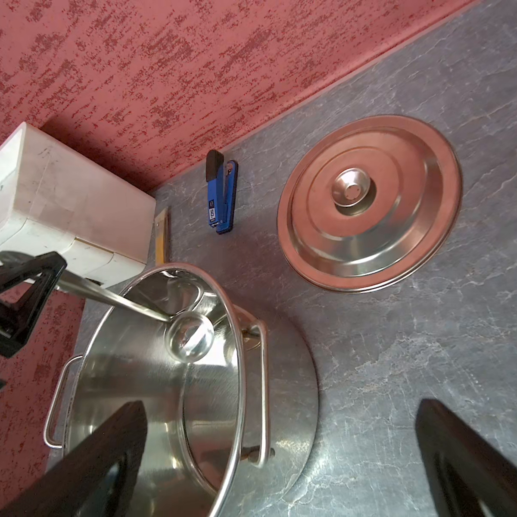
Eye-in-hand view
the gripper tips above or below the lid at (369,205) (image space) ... below
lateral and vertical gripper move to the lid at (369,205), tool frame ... 122 millimetres to the right and 34 millimetres down
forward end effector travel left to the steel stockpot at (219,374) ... 261 millimetres
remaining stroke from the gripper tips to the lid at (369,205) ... 316 millimetres
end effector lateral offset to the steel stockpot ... 91 millimetres to the left
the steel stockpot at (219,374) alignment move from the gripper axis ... 91 millimetres to the left and 270 millimetres down
